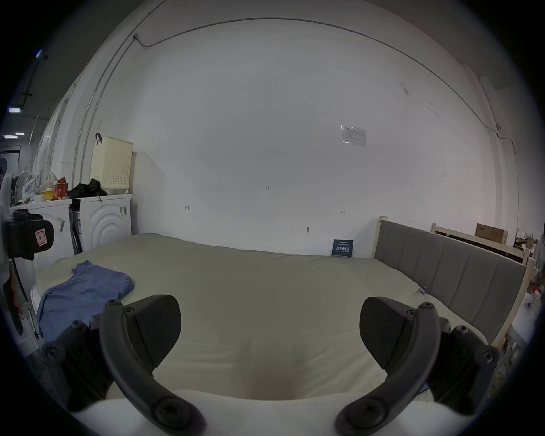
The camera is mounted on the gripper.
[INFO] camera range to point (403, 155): 1096 millimetres
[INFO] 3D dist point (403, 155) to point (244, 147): 1427 millimetres
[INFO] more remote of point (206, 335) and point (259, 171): Point (259, 171)
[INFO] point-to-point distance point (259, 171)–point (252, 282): 788 millimetres
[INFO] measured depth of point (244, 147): 1141 millimetres
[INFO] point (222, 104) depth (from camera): 1097 millimetres
